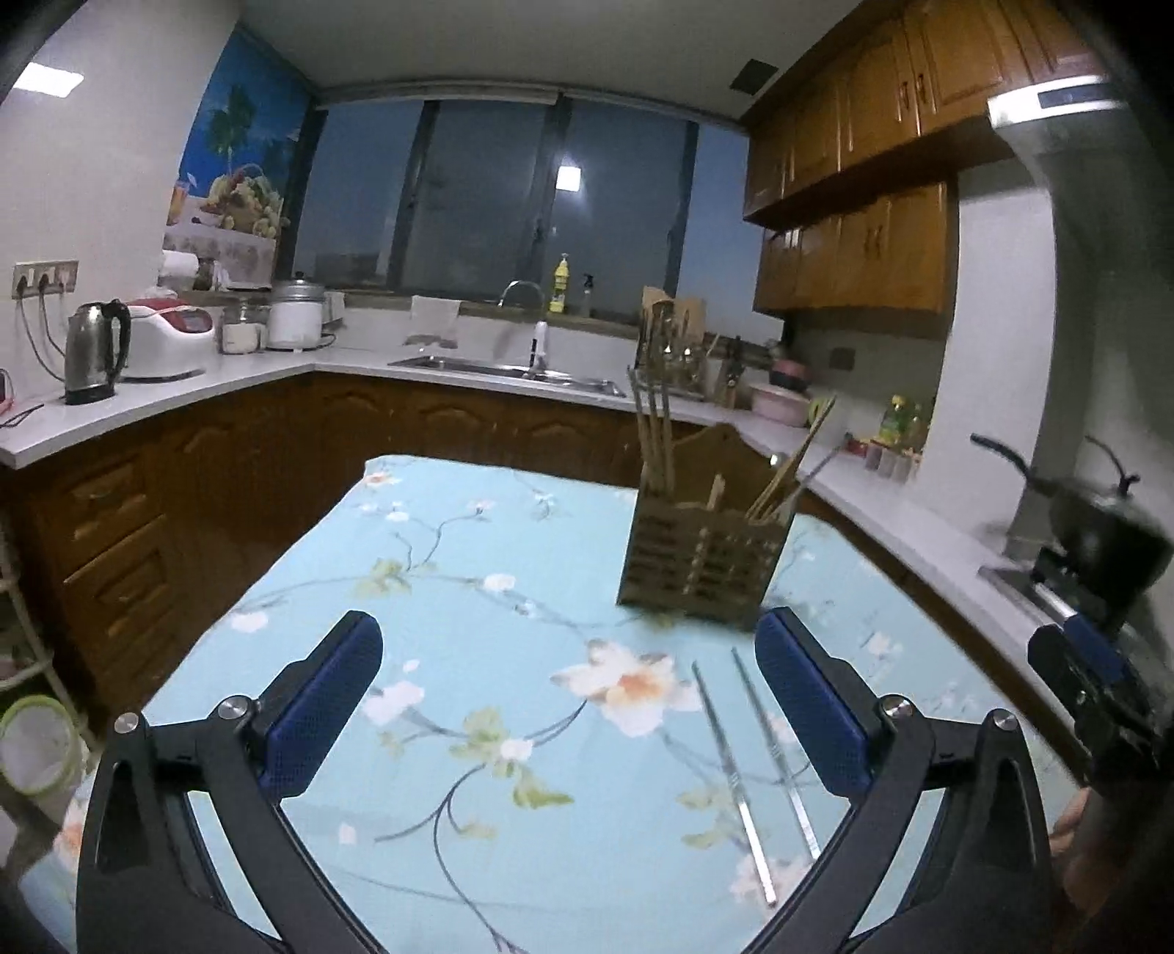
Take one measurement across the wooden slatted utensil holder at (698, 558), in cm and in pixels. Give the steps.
Actual span ~ 18.8 cm
Opposite edges: (693, 615), (730, 426)
Apparent span = sqrt((730 - 693)**2 + (615 - 426)**2) = 193 px
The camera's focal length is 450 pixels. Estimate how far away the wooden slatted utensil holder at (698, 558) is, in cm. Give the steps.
Distance = focal length * actual span / apparent span = 450 * 18.8 / 193 = 43.8 cm
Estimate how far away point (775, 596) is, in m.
0.473
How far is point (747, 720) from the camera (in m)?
0.290
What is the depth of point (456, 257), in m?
1.900
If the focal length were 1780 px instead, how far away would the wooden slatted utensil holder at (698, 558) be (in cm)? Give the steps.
Distance = focal length * actual span / apparent span = 1780 * 18.8 / 193 = 173.4 cm
